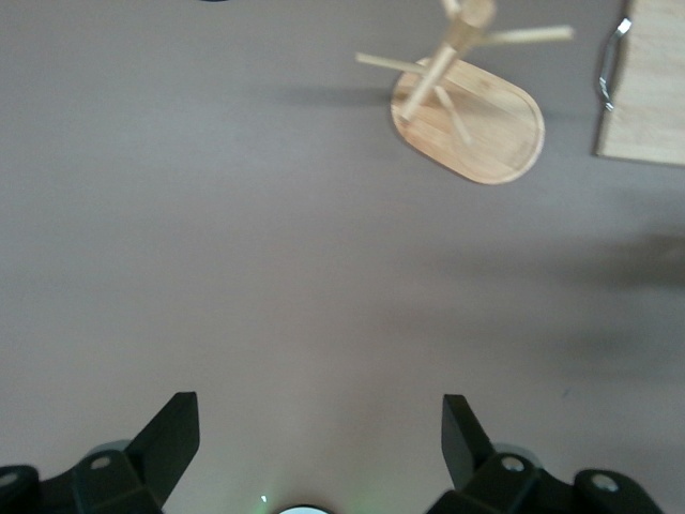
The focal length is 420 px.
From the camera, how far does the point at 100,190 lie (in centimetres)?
61.3

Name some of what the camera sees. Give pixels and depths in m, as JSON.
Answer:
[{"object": "mug tree", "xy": [471, 102], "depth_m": 0.567}]

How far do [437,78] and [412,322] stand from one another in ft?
1.227

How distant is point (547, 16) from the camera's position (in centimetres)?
55.4

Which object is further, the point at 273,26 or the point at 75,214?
the point at 75,214

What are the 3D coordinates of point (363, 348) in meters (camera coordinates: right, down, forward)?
(0.027, 0.134, 0.642)

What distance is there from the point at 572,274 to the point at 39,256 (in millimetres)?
809

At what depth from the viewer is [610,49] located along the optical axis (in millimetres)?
554

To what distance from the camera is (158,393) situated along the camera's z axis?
0.666 metres

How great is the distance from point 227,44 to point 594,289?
0.638m

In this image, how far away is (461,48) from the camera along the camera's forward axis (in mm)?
344

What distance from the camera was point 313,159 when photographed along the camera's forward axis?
1.954ft

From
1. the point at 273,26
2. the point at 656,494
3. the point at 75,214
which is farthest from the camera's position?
the point at 656,494

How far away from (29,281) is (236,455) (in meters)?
0.427

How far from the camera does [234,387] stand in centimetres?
66.0

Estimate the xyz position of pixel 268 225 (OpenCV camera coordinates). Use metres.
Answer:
(-0.115, -0.054, 0.614)

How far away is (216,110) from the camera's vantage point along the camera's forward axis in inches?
23.15

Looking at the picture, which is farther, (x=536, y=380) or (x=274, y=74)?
(x=536, y=380)
